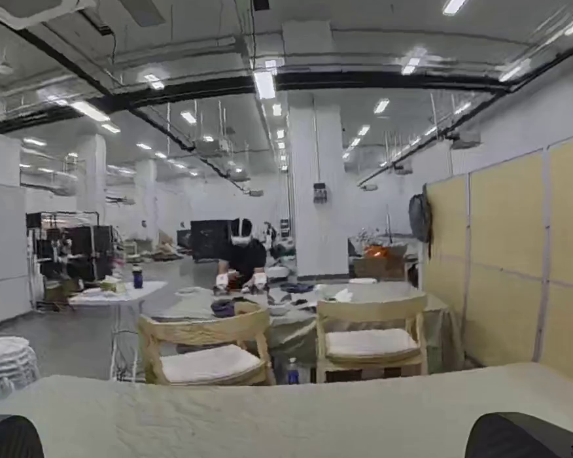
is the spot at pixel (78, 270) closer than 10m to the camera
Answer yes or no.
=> Yes.
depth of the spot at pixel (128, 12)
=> I'd say 5.84m.
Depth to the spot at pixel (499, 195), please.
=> Close to 2.13m.
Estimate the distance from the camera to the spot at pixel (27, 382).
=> About 1.28m from the camera.
